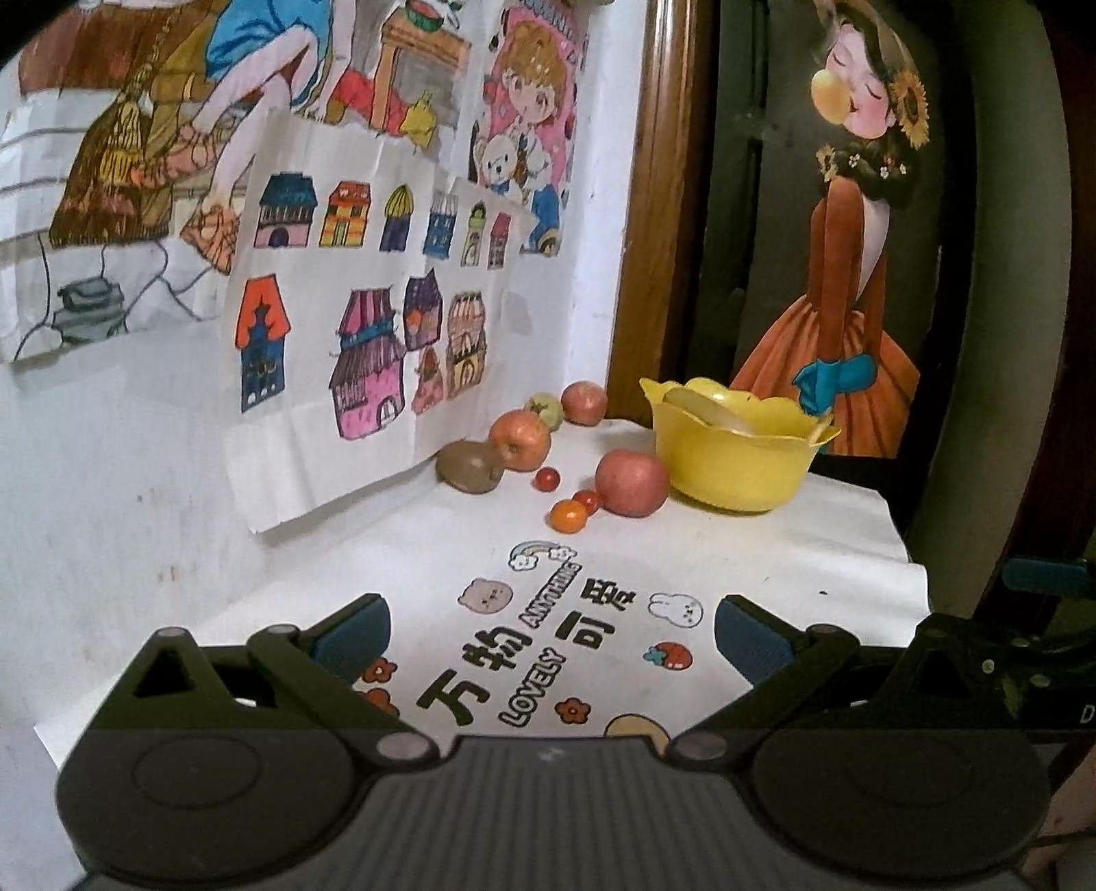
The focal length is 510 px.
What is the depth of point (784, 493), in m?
0.491
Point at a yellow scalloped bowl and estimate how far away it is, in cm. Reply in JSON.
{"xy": [735, 460], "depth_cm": 45.4}
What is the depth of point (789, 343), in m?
0.959
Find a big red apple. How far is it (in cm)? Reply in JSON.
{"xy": [631, 482], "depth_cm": 45.8}
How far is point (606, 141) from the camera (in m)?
0.649
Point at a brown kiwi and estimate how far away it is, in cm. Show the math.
Location: (470, 467)
Edge pixels: (435, 466), (505, 468)
Size in pixels = sqrt((505 - 435)**2 + (468 - 466)**2) = 70 px
Physical size ~ 6.8 cm
Depth = focal length * physical size / size in pixels = 510 * 6.8 / 70 = 49.5 cm
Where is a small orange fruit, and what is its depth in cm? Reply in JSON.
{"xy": [568, 514], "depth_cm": 43.0}
